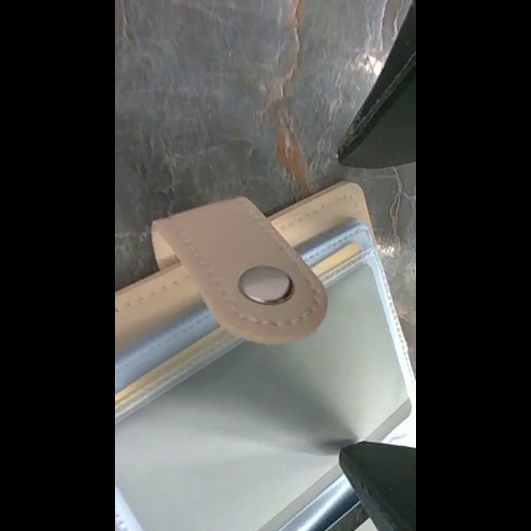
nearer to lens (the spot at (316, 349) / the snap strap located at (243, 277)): The snap strap located at (243, 277)
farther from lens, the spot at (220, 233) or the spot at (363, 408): The spot at (363, 408)
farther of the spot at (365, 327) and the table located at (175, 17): The spot at (365, 327)
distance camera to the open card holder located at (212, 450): 0.128 meters
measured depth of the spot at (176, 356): 0.124 meters
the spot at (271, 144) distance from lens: 0.141 meters
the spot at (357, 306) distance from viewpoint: 0.155 meters
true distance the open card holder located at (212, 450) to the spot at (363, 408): 0.050 meters
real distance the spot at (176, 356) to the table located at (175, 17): 0.077 meters
